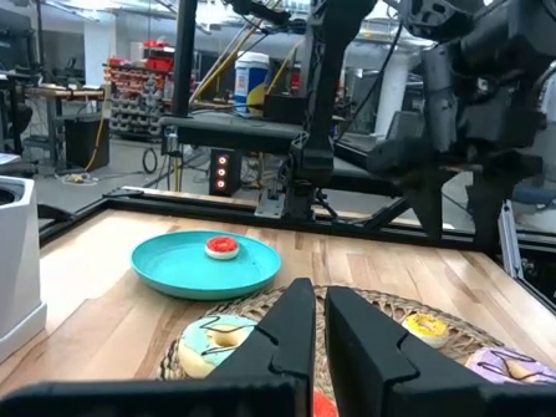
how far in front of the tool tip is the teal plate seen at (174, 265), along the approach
31.8 centimeters
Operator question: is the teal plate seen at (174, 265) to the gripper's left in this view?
Yep
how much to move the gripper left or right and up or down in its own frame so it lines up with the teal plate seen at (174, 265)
13.9 centimeters left / 14.2 centimeters down
